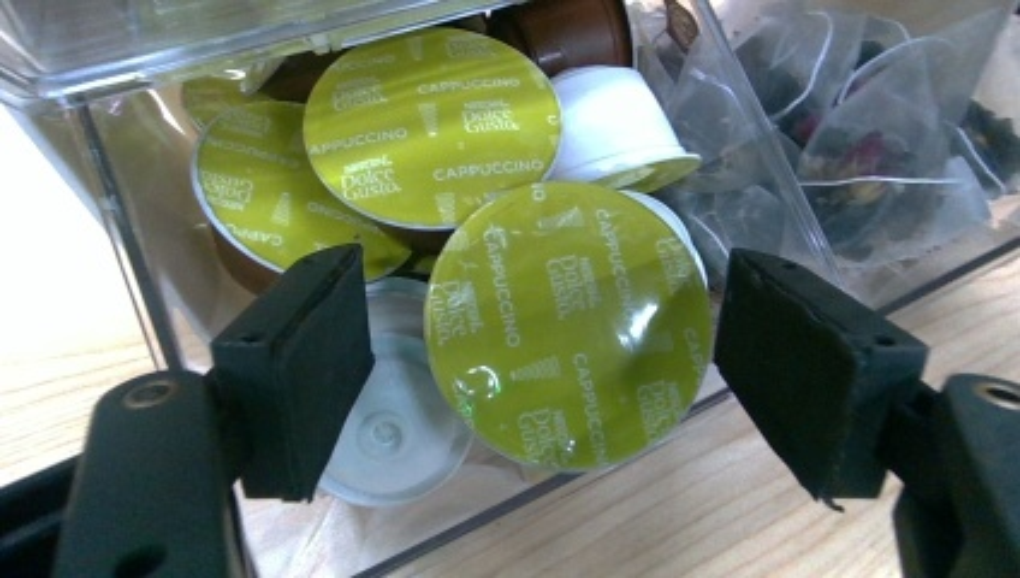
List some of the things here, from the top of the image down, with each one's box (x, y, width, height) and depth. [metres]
1. brown coffee capsule: [488, 0, 145, 77], 0.141 m
2. clear plastic box: [0, 0, 1020, 576], 0.081 m
3. brown coffee capsule: [260, 53, 79, 51], 0.133 m

